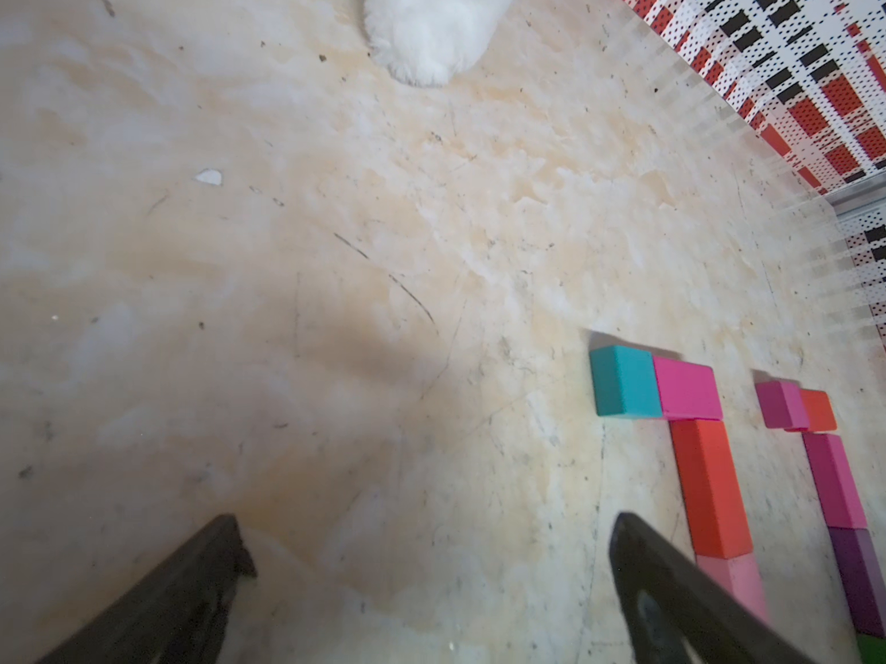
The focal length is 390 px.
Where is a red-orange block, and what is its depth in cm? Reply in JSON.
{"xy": [713, 504], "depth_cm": 18.9}
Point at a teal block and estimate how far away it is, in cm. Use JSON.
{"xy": [625, 383], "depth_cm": 17.7}
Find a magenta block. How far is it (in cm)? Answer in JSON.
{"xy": [835, 485], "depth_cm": 27.9}
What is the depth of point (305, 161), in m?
0.140
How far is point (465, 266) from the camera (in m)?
0.167
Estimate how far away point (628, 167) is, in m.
0.270
